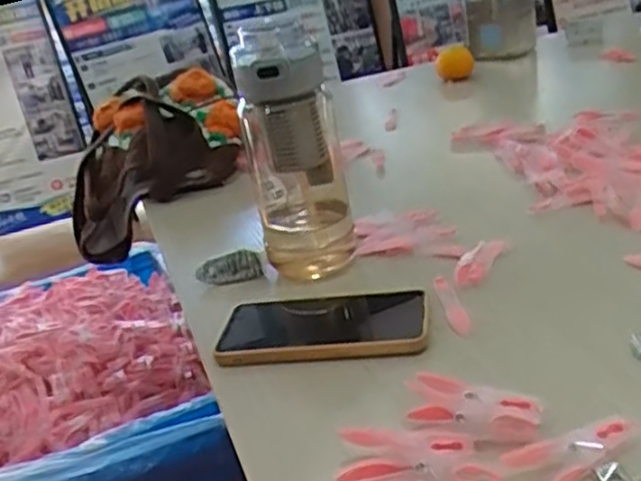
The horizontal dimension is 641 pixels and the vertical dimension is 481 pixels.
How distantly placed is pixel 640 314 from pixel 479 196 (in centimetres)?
34.0

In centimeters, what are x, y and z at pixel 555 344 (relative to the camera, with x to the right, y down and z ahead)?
(17.5, 7.7, 52.3)

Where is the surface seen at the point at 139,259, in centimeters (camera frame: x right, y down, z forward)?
(-39.5, 4.2, 159.4)

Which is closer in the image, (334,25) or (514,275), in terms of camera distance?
(514,275)

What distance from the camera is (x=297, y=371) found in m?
0.510

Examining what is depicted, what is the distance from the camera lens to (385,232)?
672 millimetres

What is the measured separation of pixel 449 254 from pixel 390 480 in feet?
0.941

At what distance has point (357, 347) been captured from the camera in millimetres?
502

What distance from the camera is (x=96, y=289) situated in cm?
139.6

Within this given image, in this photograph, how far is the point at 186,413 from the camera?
1021mm

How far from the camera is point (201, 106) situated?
92.5 centimetres

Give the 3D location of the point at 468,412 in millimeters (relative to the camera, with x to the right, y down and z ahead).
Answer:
(86, 100, 409)

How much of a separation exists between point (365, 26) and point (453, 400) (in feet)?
7.588

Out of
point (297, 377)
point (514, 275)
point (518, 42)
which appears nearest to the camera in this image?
point (297, 377)

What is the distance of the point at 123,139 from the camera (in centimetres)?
89.2

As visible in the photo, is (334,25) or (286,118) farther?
(334,25)

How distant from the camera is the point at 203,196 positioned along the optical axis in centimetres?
86.6

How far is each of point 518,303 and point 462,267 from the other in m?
0.058

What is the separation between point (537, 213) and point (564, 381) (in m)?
0.174

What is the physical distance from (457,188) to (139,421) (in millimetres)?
548

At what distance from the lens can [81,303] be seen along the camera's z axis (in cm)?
137.8

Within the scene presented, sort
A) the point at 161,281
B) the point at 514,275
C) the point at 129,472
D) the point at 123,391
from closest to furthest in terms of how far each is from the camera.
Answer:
the point at 514,275 → the point at 129,472 → the point at 123,391 → the point at 161,281
